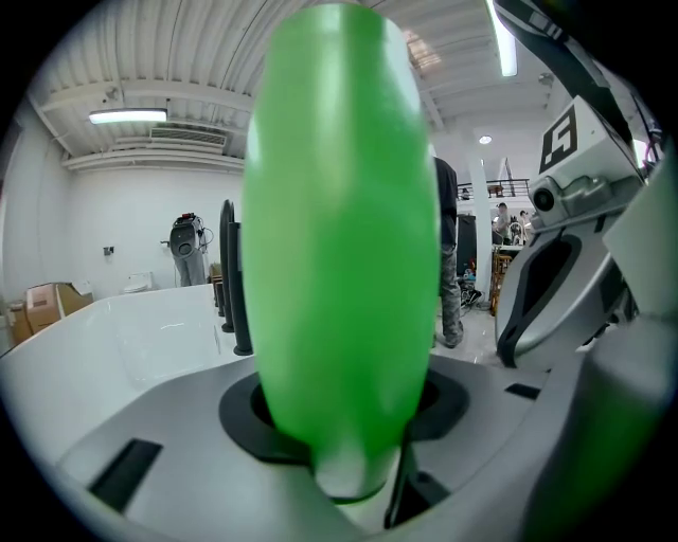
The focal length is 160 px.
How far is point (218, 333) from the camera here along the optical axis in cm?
27.3

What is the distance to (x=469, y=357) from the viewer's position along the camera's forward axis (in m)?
0.844

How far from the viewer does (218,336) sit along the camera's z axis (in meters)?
0.268

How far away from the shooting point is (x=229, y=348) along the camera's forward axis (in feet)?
0.717

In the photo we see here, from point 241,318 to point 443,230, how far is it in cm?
115.8

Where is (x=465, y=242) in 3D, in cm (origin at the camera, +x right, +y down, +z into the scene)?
(202.7, -43.1, 217.8)

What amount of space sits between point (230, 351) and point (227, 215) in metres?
0.258

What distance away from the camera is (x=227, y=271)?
272 millimetres

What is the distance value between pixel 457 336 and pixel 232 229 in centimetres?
140.8

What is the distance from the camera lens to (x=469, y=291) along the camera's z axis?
1645mm

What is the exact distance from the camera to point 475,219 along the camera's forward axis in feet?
6.709

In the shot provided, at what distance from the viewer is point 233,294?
0.201 meters

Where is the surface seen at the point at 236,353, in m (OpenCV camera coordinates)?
(-0.154, 0.125, 0.199)

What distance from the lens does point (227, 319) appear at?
0.886 ft

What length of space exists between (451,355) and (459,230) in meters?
2.152

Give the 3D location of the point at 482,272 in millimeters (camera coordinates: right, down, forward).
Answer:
(1938, 42, 1752)
